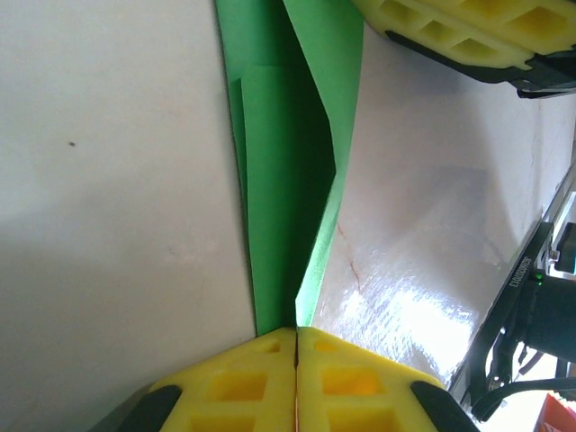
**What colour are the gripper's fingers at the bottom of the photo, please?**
The gripper's fingers are yellow, with black parts at the sides.

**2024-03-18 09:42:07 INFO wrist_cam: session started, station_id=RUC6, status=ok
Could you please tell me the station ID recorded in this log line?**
RUC6

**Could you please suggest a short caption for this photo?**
Gripper closing on folded green strip

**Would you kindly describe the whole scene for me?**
A folded green sheet or strip lies on a pale, shiny surface, with its lower end at the tips of two yellow gripper fingers. Another yellow and black gripper-like part shows at the top right. Dark equipment with a cable sits at the right edge, and bright light reflects off the surface nearby.

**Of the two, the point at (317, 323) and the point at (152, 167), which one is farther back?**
the point at (317, 323)

